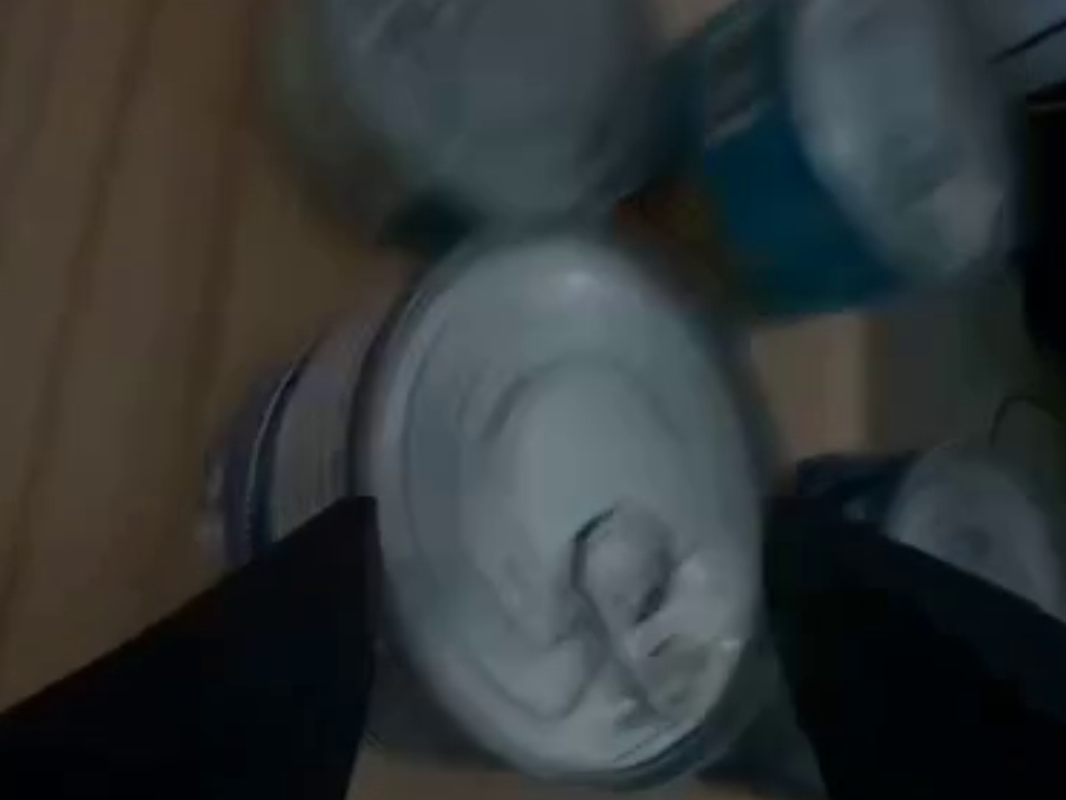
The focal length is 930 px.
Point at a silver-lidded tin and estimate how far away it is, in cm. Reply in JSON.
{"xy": [528, 408], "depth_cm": 14.6}
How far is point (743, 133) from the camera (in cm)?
20.4
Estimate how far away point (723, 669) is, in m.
0.16
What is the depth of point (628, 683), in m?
0.15
